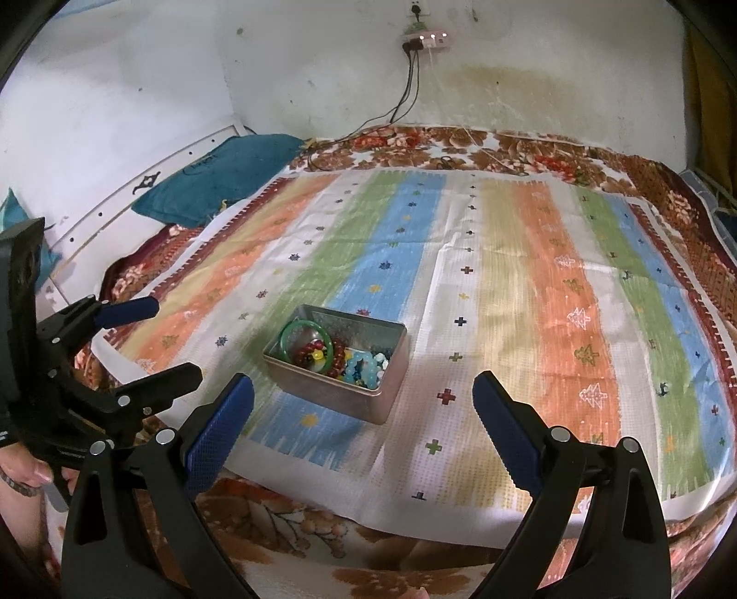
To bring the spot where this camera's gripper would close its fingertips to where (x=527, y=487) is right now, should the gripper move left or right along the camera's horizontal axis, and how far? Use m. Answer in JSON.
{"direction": "right", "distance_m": 0.047}

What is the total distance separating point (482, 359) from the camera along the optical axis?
1.038 feet

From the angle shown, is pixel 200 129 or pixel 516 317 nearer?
pixel 516 317

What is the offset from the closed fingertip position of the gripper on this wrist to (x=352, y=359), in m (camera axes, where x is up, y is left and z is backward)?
(-0.035, 0.020, -0.217)

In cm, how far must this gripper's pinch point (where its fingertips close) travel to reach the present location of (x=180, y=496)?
9.7

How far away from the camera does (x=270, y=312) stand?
1.421 feet

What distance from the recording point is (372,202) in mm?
665

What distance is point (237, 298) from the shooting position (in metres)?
0.475

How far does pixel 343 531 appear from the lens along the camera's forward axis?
6.82 inches

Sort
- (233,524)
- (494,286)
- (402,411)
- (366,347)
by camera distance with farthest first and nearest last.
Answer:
(494,286) > (366,347) > (402,411) > (233,524)

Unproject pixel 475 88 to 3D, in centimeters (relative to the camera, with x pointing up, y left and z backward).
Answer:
(76.9, -39.0, -75.7)

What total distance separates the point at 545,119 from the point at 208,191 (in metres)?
1.216

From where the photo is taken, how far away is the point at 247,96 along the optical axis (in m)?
1.029

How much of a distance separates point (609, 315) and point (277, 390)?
497 millimetres

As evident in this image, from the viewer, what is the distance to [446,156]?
0.829m

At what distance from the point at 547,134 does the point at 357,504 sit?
1.188 meters

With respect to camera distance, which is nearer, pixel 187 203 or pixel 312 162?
pixel 187 203

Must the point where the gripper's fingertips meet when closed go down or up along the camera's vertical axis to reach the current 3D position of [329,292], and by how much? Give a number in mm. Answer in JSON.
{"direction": "up", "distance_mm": 50}

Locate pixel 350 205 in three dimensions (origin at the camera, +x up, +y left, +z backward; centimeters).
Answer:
(23.6, 4.2, -67.3)

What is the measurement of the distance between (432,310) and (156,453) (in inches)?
14.54

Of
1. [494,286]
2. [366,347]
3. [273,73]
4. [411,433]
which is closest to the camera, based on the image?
[411,433]

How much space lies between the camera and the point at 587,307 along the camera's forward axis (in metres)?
0.342

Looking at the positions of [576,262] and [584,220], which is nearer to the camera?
[576,262]

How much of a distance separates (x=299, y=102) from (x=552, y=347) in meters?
1.291

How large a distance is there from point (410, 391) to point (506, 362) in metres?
0.124

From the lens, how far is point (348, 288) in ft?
1.508

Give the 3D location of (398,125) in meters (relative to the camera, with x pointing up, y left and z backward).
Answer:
(0.696, -0.123, -0.966)
